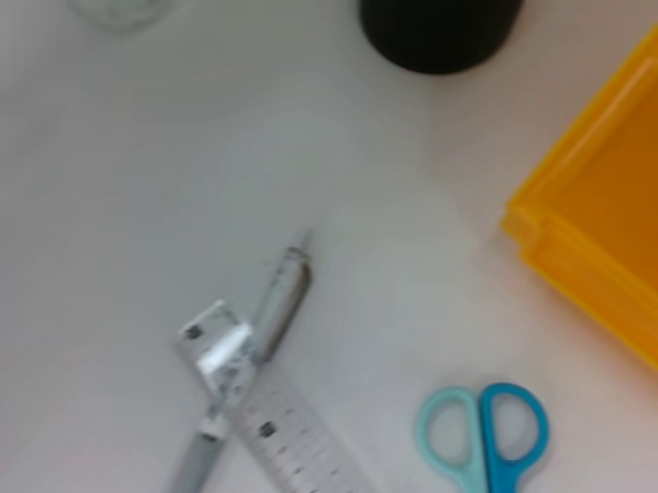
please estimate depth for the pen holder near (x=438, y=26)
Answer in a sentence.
The distance between the lens and the pen holder near (x=438, y=26) is 27.2 centimetres.
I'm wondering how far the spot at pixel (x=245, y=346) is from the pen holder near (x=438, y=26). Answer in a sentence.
A string stretched from the pen holder near (x=438, y=26) to the spot at pixel (x=245, y=346) would measure 16.1 centimetres.
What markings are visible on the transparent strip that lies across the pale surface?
Small dark squares and pale marks
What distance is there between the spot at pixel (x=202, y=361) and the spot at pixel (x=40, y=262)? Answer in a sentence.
As the crow flies, the spot at pixel (x=202, y=361) to the spot at pixel (x=40, y=262) is 8.6 centimetres.
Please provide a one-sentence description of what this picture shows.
A blurry view of a pale surface shows a slender silver and grey pen-like tool lying across a clear ruler, scissors with blue and teal handles, part of a yellow-orange bin, and the lower part of a black object.
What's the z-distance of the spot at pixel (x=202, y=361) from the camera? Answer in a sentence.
The estimated depth of the spot at pixel (x=202, y=361) from the camera is 25.5 centimetres.
